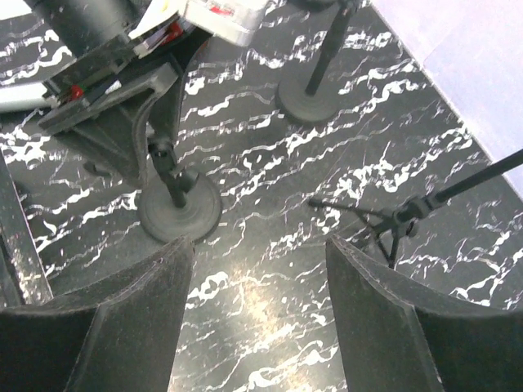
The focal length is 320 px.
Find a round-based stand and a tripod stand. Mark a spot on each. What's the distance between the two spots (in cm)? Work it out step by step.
Round-based stand: at (167, 222), depth ≈ 43.9 cm
Tripod stand: at (400, 220), depth ≈ 39.9 cm
Difference in the image plane ≈ 30.3 cm
Depth difference = 43.9 - 39.9 = 4.0 cm
Total distance = sqrt(difference in the image plane^2 + depth difference^2) = sqrt(30.3^2 + 4.0^2) = 30.6 cm
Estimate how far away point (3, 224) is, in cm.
41.8
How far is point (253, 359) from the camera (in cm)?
40.2
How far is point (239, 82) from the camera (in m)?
0.538
